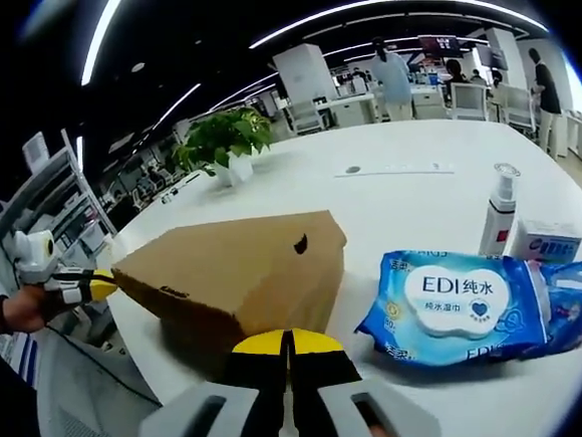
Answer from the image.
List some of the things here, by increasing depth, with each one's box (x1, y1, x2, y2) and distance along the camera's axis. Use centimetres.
1. brown cardboard box: [113, 211, 346, 353]; 12.7 cm
2. green potted plant: [174, 107, 272, 186]; 63.4 cm
3. white office chair: [287, 101, 325, 136]; 292.1 cm
4. white office chair: [131, 189, 145, 211]; 453.7 cm

